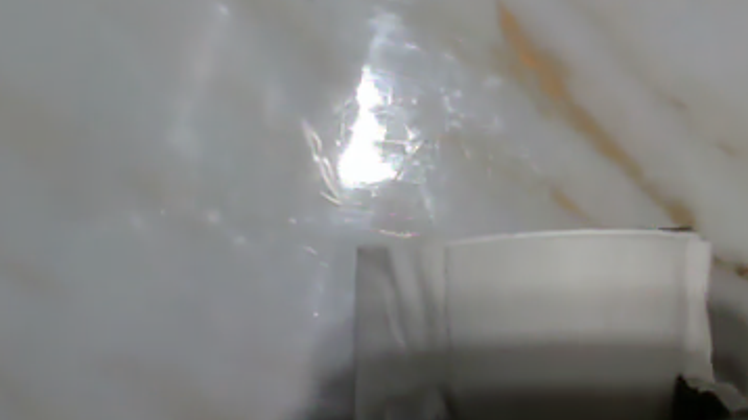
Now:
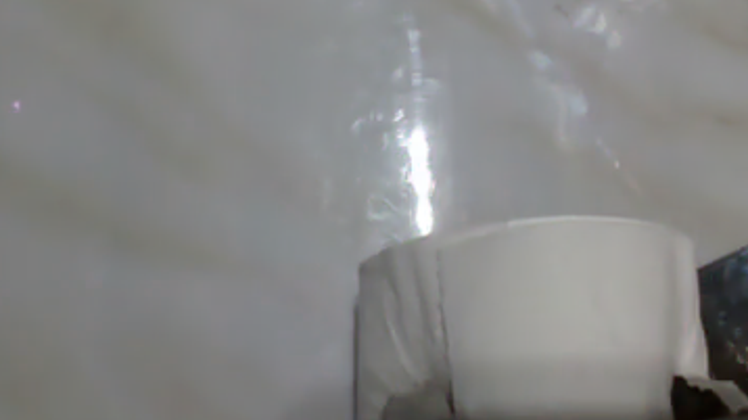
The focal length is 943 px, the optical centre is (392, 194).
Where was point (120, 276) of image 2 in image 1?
out of view
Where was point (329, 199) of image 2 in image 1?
[15, 117]
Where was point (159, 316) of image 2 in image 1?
out of view
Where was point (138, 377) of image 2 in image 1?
out of view
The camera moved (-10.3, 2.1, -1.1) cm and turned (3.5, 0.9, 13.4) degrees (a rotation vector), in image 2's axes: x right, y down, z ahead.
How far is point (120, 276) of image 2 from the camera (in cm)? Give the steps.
Match in image 1: out of view, so can't triangulate
Depth ~ 30.4 cm
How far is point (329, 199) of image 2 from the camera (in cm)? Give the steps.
Match in image 1: (15, 117)
Lens distortion: small
Without the rotation = (15, 117) rotated by (-3.5, -0.9, -13.4) degrees = (-3, 266)
Disparity in x = -3 - 329 = -332 px
Pixels from centre = -3 - 392 = -395 px
Depth = (focal length * move right - pixels from centre * move ahead) / disparity = (943 * (-10.3) - (-395) * (-1.1)) / (-332) = (-9712.9 - 434.5) / (-332) = -10147.4 / (-332) = 30.6 cm
